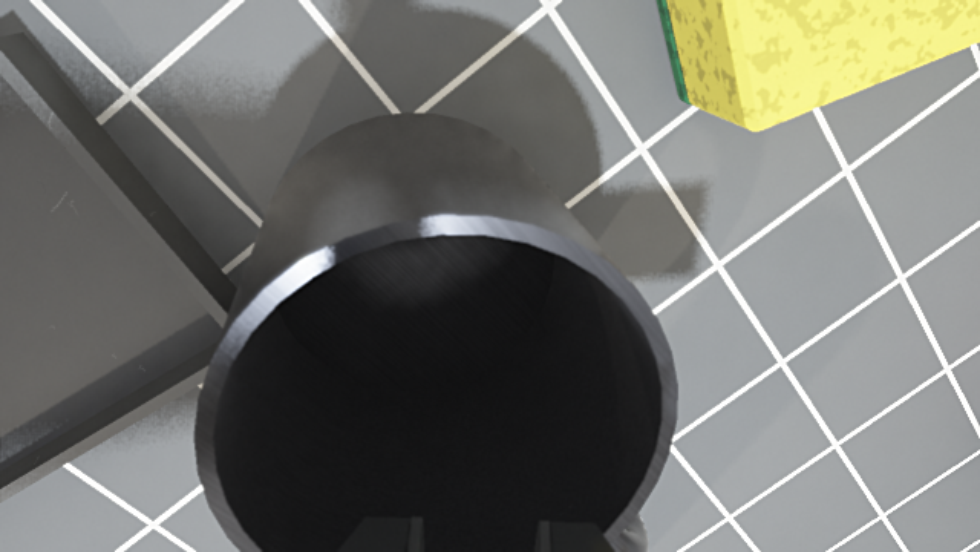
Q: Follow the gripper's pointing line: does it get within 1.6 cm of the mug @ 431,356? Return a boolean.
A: false
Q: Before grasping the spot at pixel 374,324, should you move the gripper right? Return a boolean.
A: false
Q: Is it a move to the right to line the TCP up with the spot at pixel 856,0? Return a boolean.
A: true
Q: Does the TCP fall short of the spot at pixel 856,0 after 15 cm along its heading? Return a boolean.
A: false
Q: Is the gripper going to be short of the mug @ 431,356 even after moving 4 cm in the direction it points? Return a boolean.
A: true
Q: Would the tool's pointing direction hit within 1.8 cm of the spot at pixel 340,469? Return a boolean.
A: false
